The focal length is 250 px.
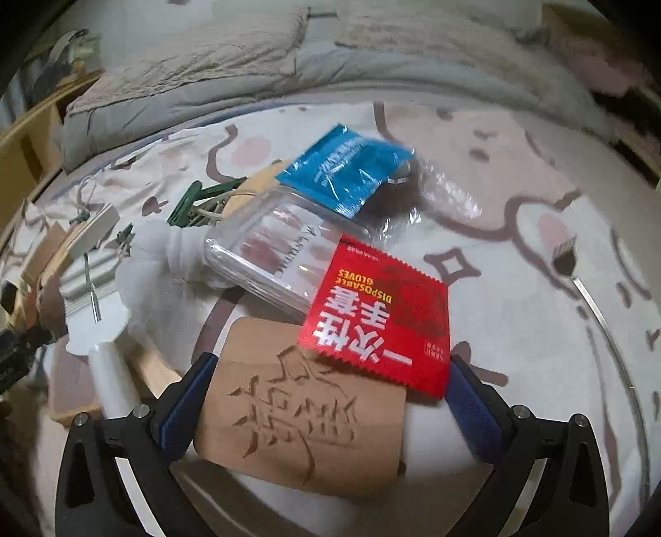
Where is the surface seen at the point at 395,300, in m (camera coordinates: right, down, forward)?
(0.025, 0.007, 0.101)

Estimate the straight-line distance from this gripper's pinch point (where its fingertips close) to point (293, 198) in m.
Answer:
0.09

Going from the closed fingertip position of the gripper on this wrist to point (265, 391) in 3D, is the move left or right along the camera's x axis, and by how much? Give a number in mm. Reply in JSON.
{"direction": "left", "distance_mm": 25}

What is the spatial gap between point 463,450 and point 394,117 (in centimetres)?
29.8

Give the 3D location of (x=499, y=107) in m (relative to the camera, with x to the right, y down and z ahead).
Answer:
(0.408, -0.432, 0.411)

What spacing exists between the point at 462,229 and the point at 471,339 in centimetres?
7.6

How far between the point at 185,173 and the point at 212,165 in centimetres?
3.0

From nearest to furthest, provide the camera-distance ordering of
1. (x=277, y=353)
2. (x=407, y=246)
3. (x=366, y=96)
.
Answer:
(x=277, y=353), (x=407, y=246), (x=366, y=96)

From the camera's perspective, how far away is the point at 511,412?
2.37 inches

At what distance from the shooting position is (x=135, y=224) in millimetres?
171

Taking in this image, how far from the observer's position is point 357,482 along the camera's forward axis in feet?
0.23

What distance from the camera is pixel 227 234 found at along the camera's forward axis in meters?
0.12

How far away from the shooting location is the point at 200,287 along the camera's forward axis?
12.0 centimetres

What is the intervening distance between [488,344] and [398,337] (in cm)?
5.0

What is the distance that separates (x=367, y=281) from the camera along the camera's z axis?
4.10 inches

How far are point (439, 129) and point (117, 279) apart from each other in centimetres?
32.3

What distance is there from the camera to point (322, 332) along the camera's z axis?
87 mm

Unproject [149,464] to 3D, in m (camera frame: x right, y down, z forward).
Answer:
(-0.048, 0.047, 0.040)

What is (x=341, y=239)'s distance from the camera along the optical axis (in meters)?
0.12

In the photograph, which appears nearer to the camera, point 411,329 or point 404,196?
point 411,329

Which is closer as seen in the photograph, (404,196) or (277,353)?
(277,353)

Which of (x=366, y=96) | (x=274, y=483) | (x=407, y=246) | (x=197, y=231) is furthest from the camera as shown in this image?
(x=366, y=96)

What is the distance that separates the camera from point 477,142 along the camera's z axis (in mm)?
225

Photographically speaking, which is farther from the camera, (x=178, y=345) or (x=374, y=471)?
(x=178, y=345)

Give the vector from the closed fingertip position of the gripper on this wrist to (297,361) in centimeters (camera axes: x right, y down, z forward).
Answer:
(-1.4, -0.8, -3.9)

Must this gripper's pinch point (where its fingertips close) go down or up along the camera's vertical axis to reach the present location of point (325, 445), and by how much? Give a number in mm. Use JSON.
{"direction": "down", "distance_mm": 19}

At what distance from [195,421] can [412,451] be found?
0.08m
